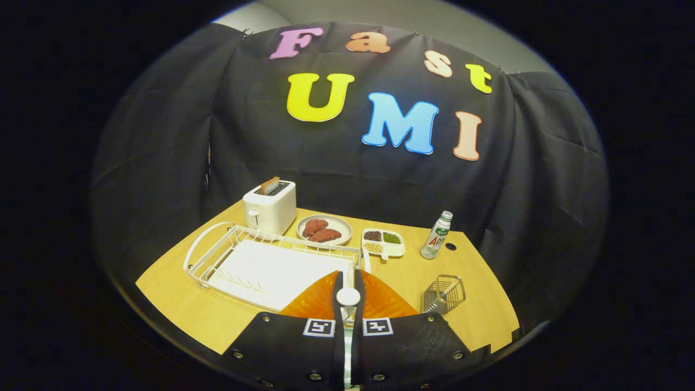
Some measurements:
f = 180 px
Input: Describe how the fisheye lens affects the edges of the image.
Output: The view is strongly curved and fades to black around the edges and corners.
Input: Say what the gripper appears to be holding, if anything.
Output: Possibly a thin metallic utensil with a white round end
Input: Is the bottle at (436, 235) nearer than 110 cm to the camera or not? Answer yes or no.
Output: Yes.
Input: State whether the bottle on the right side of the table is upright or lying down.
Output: The bottle is standing upright.
